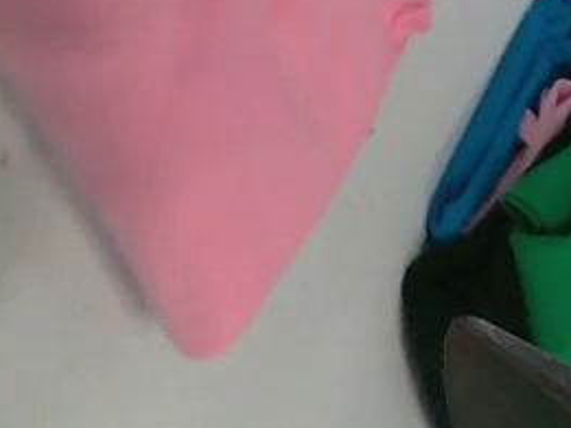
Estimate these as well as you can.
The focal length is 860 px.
Depth-wise, which is further back, the surface at (7, 188) or the surface at (136, 337)? Format: JSON
=> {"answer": "surface at (136, 337)"}
Camera distance of the surface at (281, 125)? Give it in millimetres. Format: JSON
=> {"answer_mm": 277}
Is the surface at (62, 247) nearer to the camera than the surface at (184, 387), or the other way round? Format: JSON
=> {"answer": "surface at (62, 247)"}
Is it more than 210 millimeters from the camera to the surface at (539, 219)? Format: JSON
=> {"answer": true}
Give me the range from the camera to the surface at (134, 293). Give it in millimetres. Format: JSON
=> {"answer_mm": 291}
how far away is the surface at (136, 337) from the surface at (7, 188)
Give it in millimetres. Format: JSON
=> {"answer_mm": 82}
